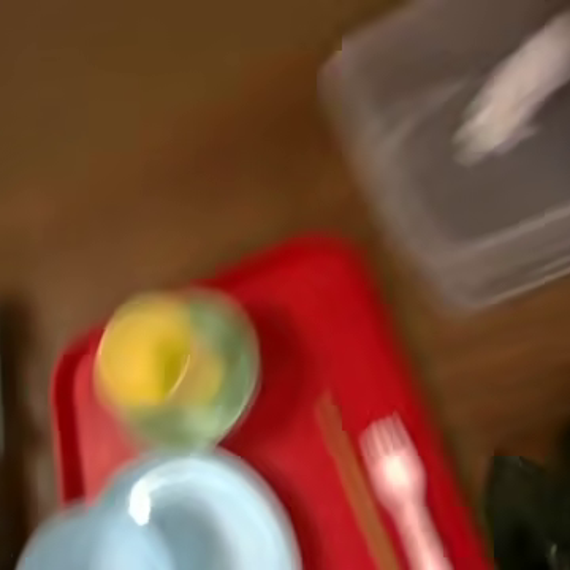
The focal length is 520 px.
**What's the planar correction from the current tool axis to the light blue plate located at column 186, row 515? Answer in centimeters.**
left 4.0, down 26.0

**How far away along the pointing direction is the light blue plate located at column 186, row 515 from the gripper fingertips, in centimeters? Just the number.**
21.7

